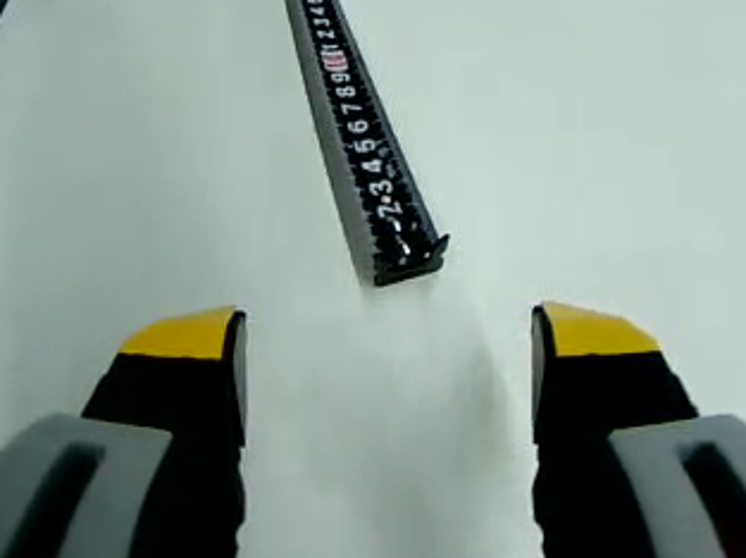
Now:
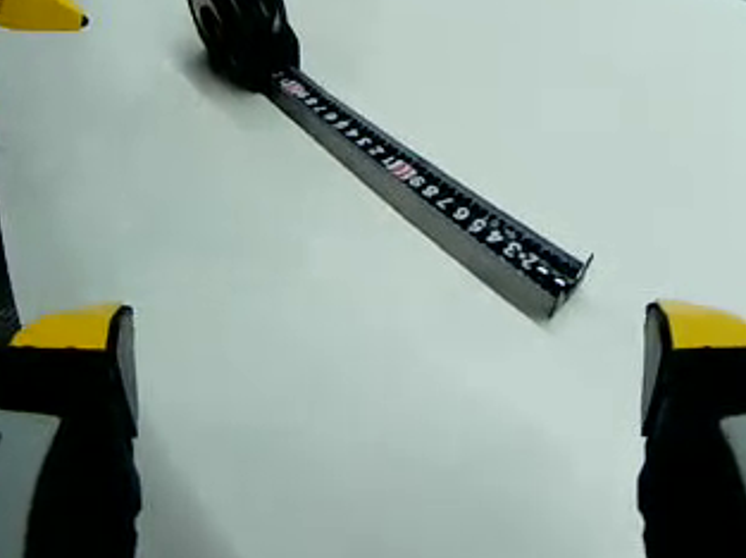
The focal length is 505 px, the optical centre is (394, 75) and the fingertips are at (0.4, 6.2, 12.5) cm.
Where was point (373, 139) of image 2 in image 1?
[331, 22]
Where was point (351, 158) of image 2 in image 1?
[301, 33]
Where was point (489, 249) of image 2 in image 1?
[355, 176]
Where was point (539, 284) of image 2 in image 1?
[374, 237]
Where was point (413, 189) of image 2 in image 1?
[329, 83]
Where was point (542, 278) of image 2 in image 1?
[387, 236]
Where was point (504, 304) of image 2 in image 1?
[343, 242]
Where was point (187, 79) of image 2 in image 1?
out of view
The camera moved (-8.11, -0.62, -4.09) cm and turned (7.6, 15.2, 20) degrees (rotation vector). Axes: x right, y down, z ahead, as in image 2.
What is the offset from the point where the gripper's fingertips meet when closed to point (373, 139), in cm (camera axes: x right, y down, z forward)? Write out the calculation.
In image 1: (331, 22)
Lens distortion: small
Corrected for the turn = (331, 22) rotated by (-7.6, -15.2, -20) degrees = (186, 138)
Shift in x = 186 - 373 = -187 px
Pixels from centre = 186 - 394 = -208 px
Depth = (focal length × move right - pixels from centre × move ahead) / shift = (505 × (-8.11) - (-208) × (-4.09)) / (-187) = (-4095.55 - 850.72) / (-187) = -4946.27 / (-187) = 26.5 cm
Right of the camera = (x - centre x) × depth / focal length = (373 - 394) × 26.5 / 505 = -1.1 cm
Down from the camera = (y - centre y) × depth / focal length = (139 - 75) × 26.5 / 505 = 3.4 cm
From the fingertips = (right, down, depth) - fingertips = (-1.1, 3.4, 26.5) - (0.4, 6.2, 12.5) = (-1.5, -2.8, 14.0) cm
Between the fingers? no
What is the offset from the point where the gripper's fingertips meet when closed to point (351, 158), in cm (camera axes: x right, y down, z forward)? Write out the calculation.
In image 1: (301, 33)
Lens distortion: small
Corrected for the turn = (301, 33) rotated by (-7.6, -15.2, -20) degrees = (156, 161)
Shift in x = 156 - 351 = -195 px
Pixels from centre = 156 - 394 = -238 px
Depth = (focal length × move right - pixels from centre × move ahead) / shift = (505 × (-8.11) - (-238) × (-4.09)) / (-195) = (-4095.55 - 973.42) / (-195) = -5068.97 / (-195) = 26.0 cm
Right of the camera = (x - centre x) × depth / focal length = (351 - 394) × 26.0 / 505 = -2.2 cm
Down from the camera = (y - centre y) × depth / focal length = (158 - 75) × 26.0 / 505 = 4.3 cm
From the fingertips = (right, down, depth) - fingertips = (-2.2, 4.3, 26.0) - (0.4, 6.2, 12.5) = (-2.6, -1.9, 13.5) cm
Between the fingers? no
